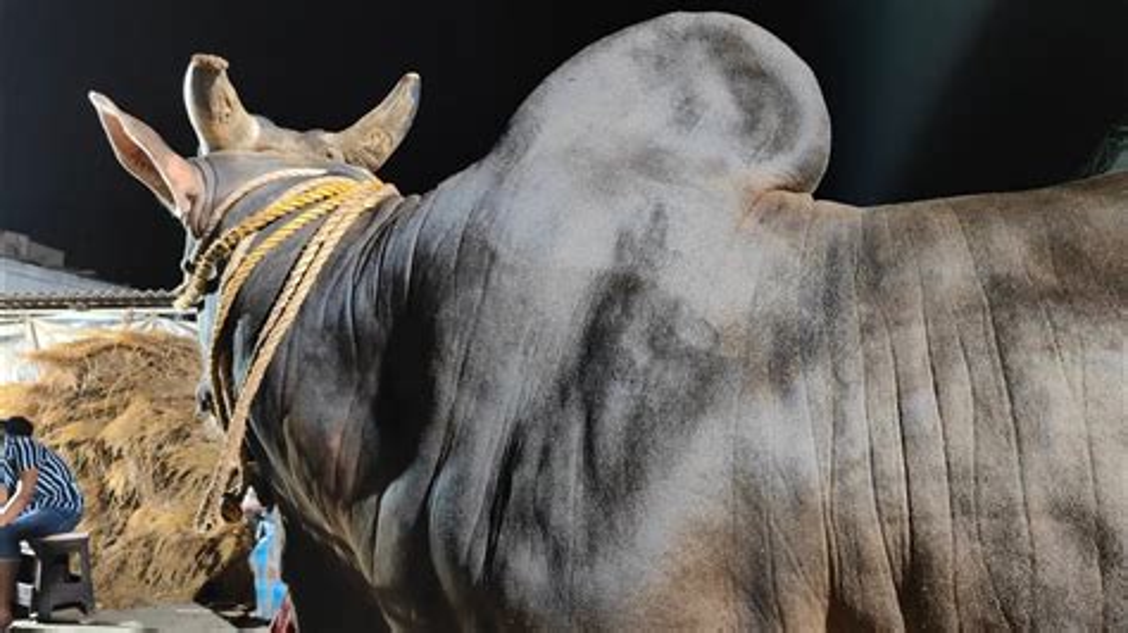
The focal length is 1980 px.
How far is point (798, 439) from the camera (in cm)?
269.7
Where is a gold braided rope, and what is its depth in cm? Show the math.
Pixel: (279, 329)
Opposite edges: (196, 527), (355, 184)
Size in pixels = √((355 − 196)² + (527 − 184)²) = 378 px
Real size ≈ 64.0 cm
Depth = focal length × real size ÷ size in pixels = 1980 × 64.0 ÷ 378 = 335.2 cm
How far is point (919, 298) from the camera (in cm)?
272.2
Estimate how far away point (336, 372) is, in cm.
323.1
